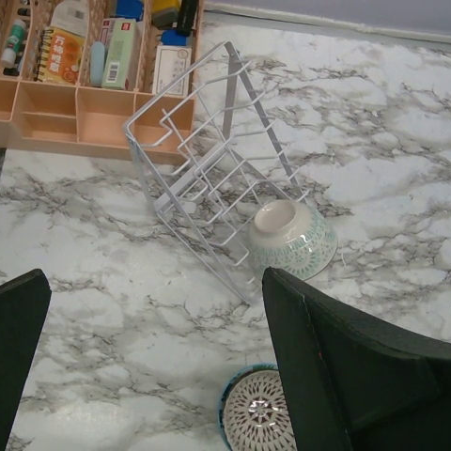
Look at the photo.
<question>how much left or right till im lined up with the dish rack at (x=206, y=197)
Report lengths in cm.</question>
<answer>6.0 centimeters to the right, approximately.</answer>
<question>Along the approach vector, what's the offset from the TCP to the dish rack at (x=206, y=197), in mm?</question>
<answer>That'd be 318 millimeters.</answer>
